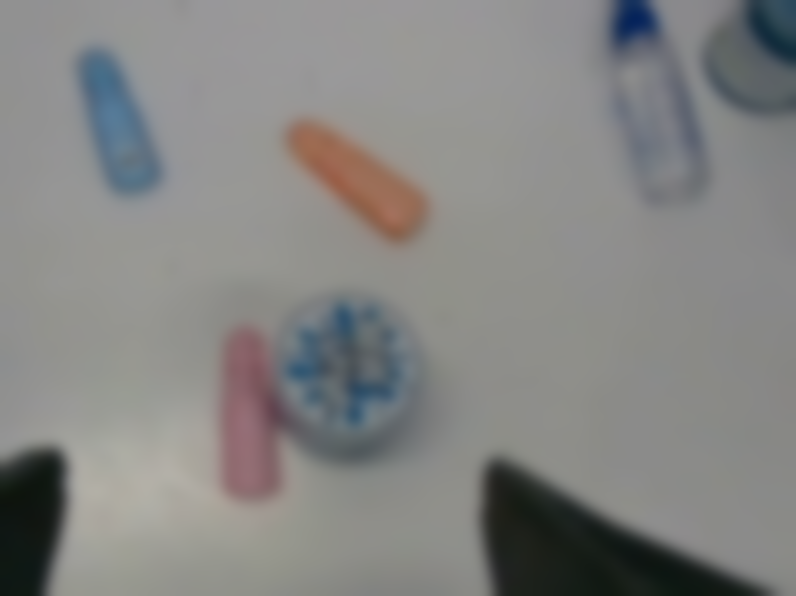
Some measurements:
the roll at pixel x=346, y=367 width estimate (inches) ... 2.4
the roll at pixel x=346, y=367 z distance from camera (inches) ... 12.7
